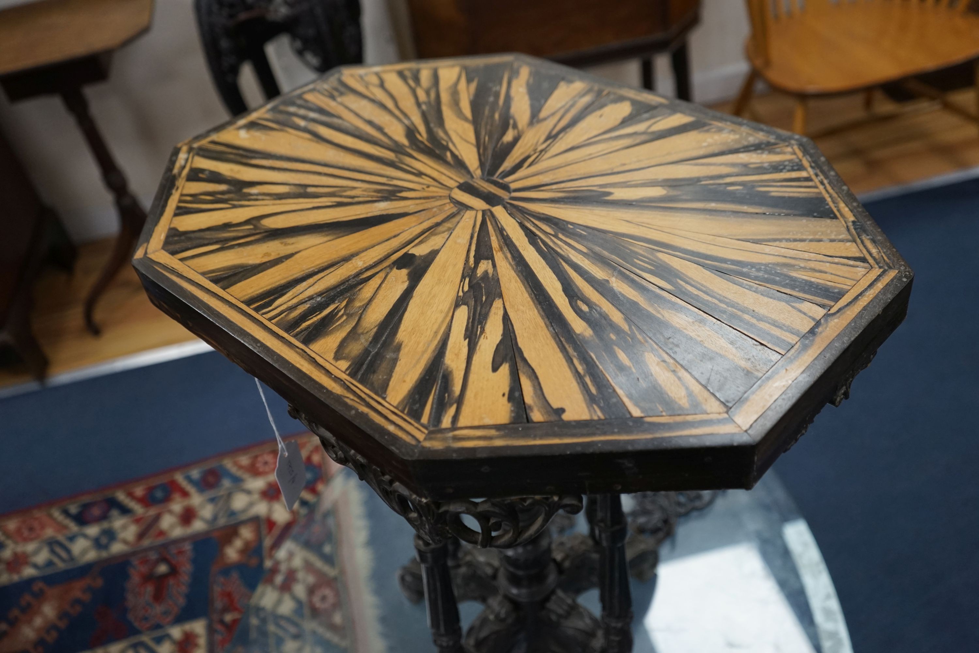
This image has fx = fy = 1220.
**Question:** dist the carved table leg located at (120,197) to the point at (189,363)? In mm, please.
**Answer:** I get 285 mm.

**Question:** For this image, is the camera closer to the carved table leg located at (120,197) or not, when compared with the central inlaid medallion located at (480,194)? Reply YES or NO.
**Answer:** NO.

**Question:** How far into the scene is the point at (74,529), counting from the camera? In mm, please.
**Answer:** About 1455 mm.

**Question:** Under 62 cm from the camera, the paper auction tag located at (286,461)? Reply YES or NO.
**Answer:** NO.

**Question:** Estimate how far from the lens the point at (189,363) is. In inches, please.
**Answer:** About 67.6 in from the camera.

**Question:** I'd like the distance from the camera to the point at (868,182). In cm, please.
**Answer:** About 184.8 cm from the camera.

